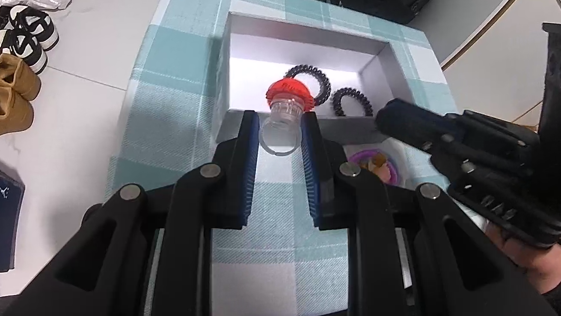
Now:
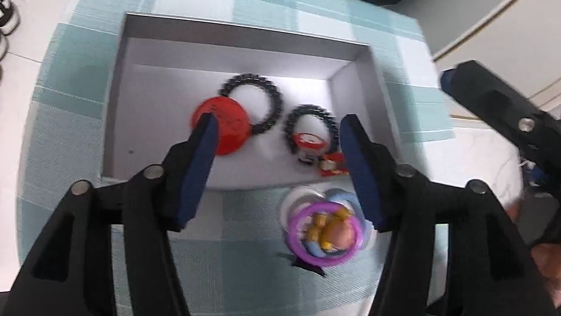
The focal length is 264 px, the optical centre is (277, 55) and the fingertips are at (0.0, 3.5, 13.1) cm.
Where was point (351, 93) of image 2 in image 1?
[378, 82]
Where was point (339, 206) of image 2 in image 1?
[379, 153]
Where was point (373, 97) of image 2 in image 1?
[395, 83]
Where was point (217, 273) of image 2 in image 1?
[289, 214]
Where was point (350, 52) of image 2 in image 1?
[375, 48]
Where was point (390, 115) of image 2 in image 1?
[413, 95]
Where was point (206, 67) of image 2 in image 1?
[275, 59]
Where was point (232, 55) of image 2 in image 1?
[294, 49]
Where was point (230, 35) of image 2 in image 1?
[294, 32]
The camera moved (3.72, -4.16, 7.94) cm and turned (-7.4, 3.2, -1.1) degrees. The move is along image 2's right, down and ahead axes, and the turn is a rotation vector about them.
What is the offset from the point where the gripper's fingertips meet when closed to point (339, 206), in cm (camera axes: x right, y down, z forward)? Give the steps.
Match in image 1: (379, 153)
Lens distortion: too large to triangulate
Estimated depth ≈ 15.8 cm
Right of the camera ≈ 4.3 cm
Down from the camera ≈ 10.4 cm
From the fingertips = (right, down, depth) - fingertips = (4.3, 10.4, 15.8) - (0.0, 3.5, 13.1) = (4.3, 6.9, 2.7) cm
Between the fingers? no
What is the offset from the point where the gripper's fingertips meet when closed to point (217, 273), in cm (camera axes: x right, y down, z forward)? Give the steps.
Match in image 1: (289, 214)
Lens distortion: too large to triangulate
Estimated depth ≈ 12.9 cm
Right of the camera ≈ -4.1 cm
Down from the camera ≈ 14.6 cm
From the fingertips = (right, down, depth) - fingertips = (-4.1, 14.6, 12.9) - (0.0, 3.5, 13.1) = (-4.1, 11.1, -0.2) cm
Between the fingers? no
